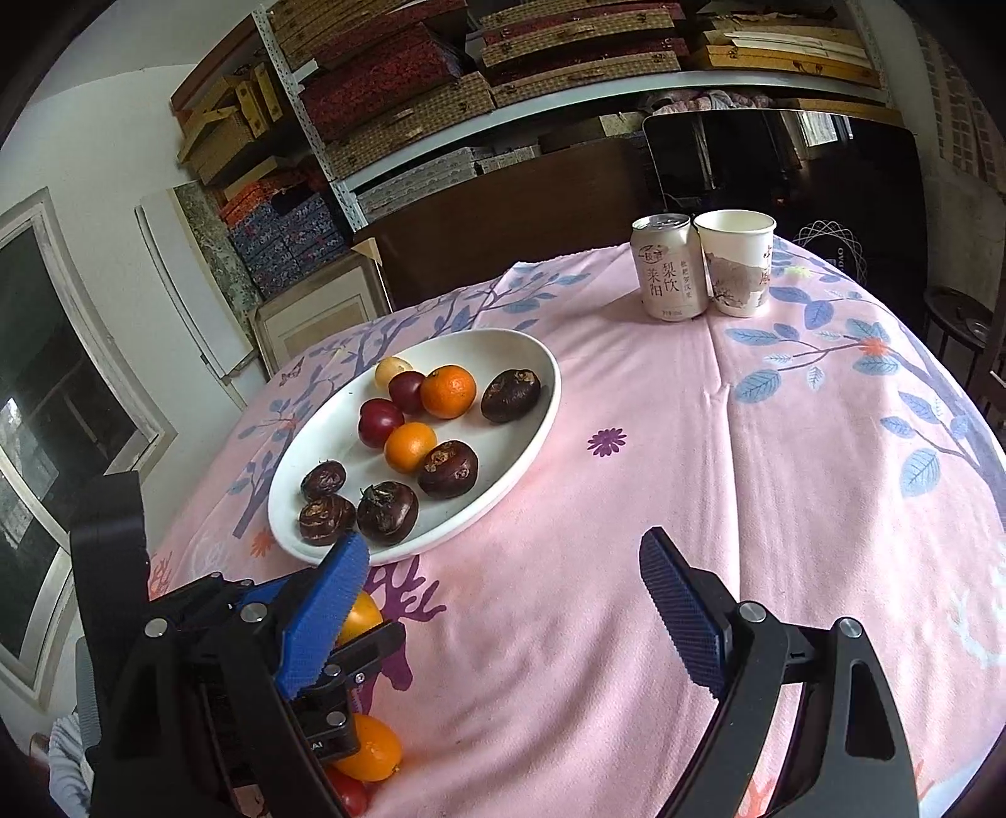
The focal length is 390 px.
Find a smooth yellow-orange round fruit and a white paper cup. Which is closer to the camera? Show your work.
Smooth yellow-orange round fruit: pixel (448, 390), depth ≈ 29.6 cm
White paper cup: pixel (735, 236), depth ≈ 23.4 cm
Comparison: 23.4 < 29.6
Answer: white paper cup
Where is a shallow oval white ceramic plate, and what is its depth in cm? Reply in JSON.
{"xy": [508, 447], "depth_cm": 26.6}
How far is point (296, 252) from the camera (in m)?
1.210
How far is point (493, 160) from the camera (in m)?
0.936
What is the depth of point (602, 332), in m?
0.345
